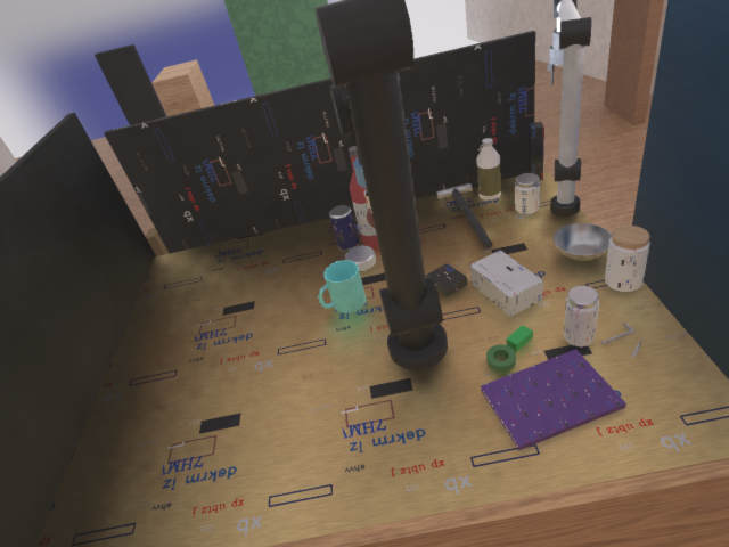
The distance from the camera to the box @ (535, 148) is 5.0 ft.
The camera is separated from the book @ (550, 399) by 3.2 ft.
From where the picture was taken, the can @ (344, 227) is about 4.8 ft away.
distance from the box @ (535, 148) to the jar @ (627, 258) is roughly 1.9 ft
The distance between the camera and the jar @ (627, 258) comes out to 3.6 ft.
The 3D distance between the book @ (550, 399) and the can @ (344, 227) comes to 2.5 ft.
